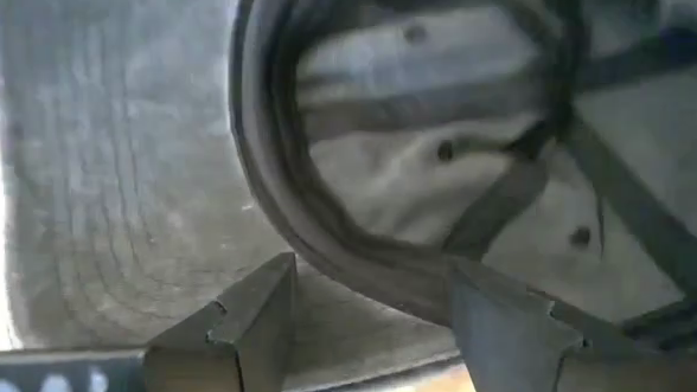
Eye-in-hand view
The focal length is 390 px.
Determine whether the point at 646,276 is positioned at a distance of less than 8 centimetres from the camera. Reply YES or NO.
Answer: NO.
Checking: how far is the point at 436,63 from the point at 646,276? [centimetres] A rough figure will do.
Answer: Approx. 10 centimetres.
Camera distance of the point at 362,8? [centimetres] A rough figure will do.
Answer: Approx. 14 centimetres.
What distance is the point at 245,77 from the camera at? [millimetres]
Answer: Approx. 134 millimetres.
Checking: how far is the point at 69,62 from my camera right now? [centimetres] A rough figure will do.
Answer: Approx. 14 centimetres.
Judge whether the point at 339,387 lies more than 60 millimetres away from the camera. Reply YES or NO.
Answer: YES.
